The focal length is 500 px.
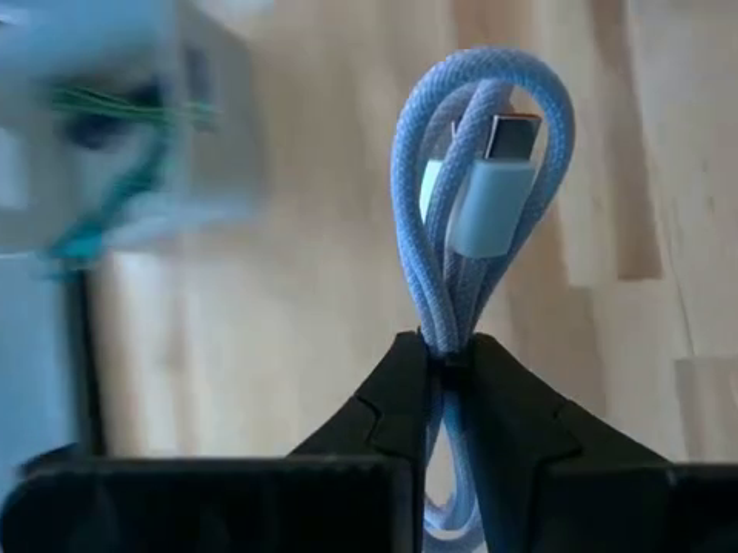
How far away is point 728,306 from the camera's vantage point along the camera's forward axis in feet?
0.724

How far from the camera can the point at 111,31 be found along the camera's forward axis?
12.80 inches

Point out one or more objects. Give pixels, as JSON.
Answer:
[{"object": "looped pale blue cable", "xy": [477, 169]}]

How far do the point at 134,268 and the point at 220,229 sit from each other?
0.289 feet

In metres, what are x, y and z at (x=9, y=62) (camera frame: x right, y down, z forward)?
(-0.239, -0.143, 0.347)

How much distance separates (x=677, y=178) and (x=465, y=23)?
0.465 ft

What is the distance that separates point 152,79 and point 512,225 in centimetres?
36.4

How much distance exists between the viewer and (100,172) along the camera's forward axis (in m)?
0.400

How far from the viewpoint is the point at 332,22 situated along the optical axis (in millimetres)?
315

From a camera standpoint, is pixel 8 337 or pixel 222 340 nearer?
pixel 222 340

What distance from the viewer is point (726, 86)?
0.221m

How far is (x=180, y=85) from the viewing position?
0.888ft

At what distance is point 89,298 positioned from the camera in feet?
1.353

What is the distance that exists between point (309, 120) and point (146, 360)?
0.713 ft

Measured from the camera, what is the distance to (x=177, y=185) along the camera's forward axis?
262 mm

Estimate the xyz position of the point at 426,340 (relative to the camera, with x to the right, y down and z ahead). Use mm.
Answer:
(11, 12, 95)

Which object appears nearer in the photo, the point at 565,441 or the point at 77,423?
the point at 565,441

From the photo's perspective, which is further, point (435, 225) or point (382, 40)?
point (382, 40)
